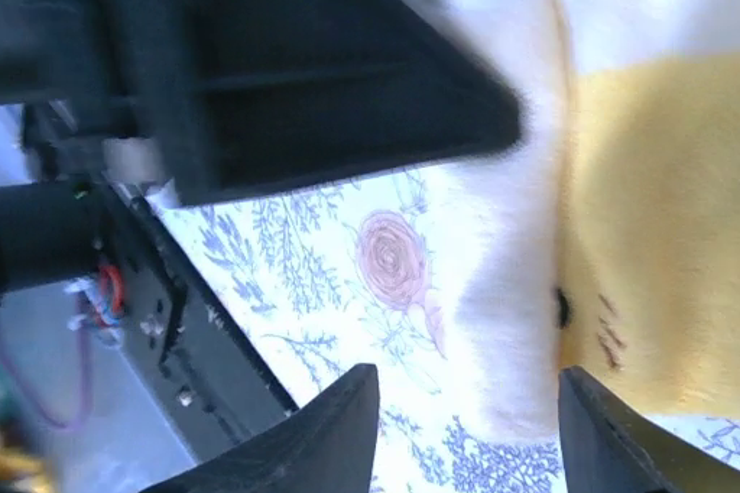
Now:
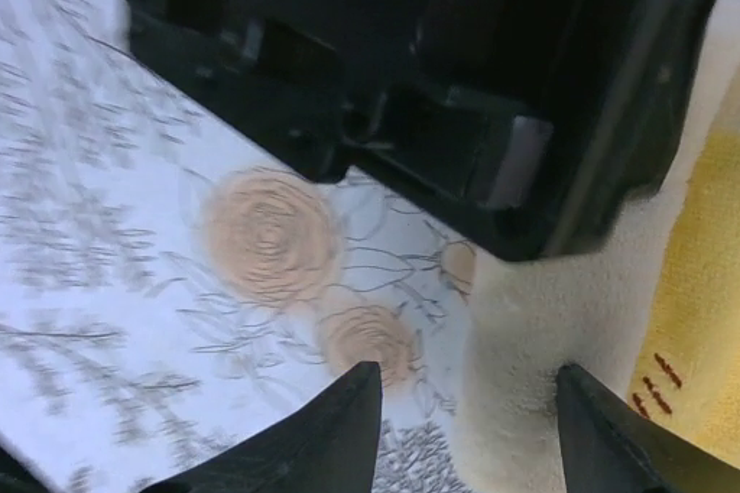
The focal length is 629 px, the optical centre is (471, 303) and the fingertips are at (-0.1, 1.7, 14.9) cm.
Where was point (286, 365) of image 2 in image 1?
[416, 352]
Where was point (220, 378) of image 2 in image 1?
[385, 365]
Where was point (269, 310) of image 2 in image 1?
[399, 312]
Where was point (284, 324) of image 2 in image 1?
[408, 322]
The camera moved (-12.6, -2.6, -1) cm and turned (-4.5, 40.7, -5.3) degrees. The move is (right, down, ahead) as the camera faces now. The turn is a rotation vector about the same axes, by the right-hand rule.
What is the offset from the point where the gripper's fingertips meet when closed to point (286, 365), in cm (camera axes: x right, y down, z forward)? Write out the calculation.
Same point in image 1: (416, 352)
Lens distortion: small
With the camera's turn undone = (416, 352) rotated by (4.5, -40.7, 5.3) degrees = (-176, 275)
Shift in x = -176 − 286 = -462 px
Pixels from centre = -176 − 471 = -647 px
Depth = (focal length × move right − pixels from centre × move ahead) ÷ shift = (629 × (-12.6) − (-647) × (-1)) ÷ (-462) = (-7925.4 − 647) ÷ (-462) = -8572.4 ÷ (-462) = 18.6 cm
Right of the camera = (x − centre x) × depth ÷ focal length = (286 − 471) × 18.6 ÷ 629 = -5.5 cm
Down from the camera = (y − centre y) × depth ÷ focal length = (365 − 303) × 18.6 ÷ 629 = 1.8 cm
From the fingertips = (right, down, depth) − fingertips = (-5.5, 1.8, 18.6) − (-0.1, 1.7, 14.9) = (-5.4, 0.1, 3.7) cm
If I closed now, would that point be between the fingertips? no
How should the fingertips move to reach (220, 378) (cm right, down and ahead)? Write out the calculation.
Same point in image 1: (385, 365)
Lens distortion: small
With the camera's turn undone = (385, 365) rotated by (4.5, -40.7, 5.3) degrees = (-243, 290)
Shift in x = -243 − 220 = -463 px
Pixels from centre = -243 − 471 = -714 px
Depth = (focal length × move right − pixels from centre × move ahead) ÷ shift = (629 × (-12.6) − (-714) × (-1)) ÷ (-463) = (-7925.4 − 714) ÷ (-463) = -8639.4 ÷ (-463) = 18.7 cm
Right of the camera = (x − centre x) × depth ÷ focal length = (220 − 471) × 18.7 ÷ 629 = -7.5 cm
Down from the camera = (y − centre y) × depth ÷ focal length = (378 − 303) × 18.7 ÷ 629 = 2.2 cm
From the fingertips = (right, down, depth) − fingertips = (-7.5, 2.2, 18.7) − (-0.1, 1.7, 14.9) = (-7.4, 0.5, 3.8) cm
If I closed now, would that point be between the fingertips? no
